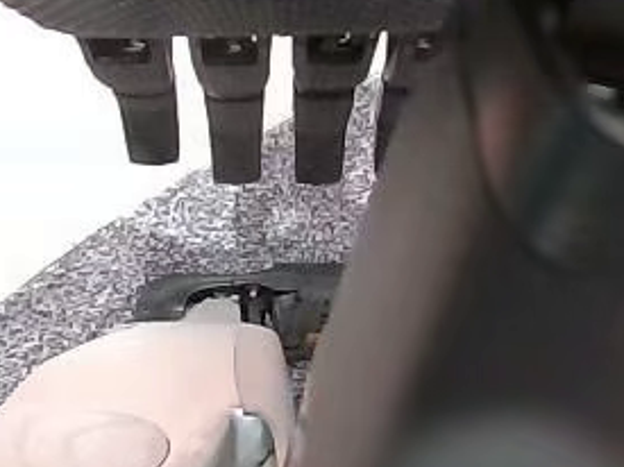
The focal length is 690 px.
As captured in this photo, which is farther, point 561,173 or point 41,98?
point 41,98

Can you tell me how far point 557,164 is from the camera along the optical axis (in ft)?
0.182

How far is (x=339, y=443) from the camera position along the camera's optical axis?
0.080 meters

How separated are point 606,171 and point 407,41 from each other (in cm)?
5.9

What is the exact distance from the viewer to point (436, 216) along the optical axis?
2.53 inches

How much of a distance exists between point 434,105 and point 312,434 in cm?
4.4

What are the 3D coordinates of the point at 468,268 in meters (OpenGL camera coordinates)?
(0.014, -0.003, -0.062)

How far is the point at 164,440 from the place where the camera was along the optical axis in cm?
21.4

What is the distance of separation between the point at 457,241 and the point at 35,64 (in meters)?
0.456

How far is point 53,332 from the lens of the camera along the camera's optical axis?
462mm

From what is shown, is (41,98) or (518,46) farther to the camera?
(41,98)

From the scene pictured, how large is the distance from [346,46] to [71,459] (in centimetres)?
14.4

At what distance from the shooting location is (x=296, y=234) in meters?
0.480

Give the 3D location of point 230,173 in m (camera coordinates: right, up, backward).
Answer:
(-0.024, 0.018, -0.198)

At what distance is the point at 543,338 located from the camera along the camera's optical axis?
0.206 feet

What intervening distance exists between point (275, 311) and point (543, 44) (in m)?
0.397

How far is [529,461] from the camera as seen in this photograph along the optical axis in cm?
7.0

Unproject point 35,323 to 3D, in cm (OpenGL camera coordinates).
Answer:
(-19.0, -6.2, -46.0)

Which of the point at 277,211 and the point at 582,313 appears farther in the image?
the point at 277,211

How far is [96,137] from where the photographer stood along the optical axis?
1.513 feet

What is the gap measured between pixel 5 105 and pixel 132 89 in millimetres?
354
